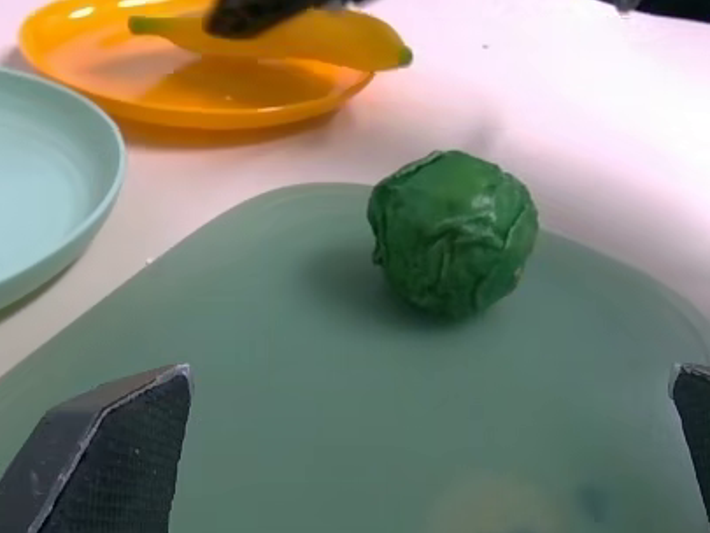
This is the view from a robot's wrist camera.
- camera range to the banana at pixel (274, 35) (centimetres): 39.2
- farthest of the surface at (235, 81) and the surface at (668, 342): surface at (235, 81)
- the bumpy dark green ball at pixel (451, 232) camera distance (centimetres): 22.5
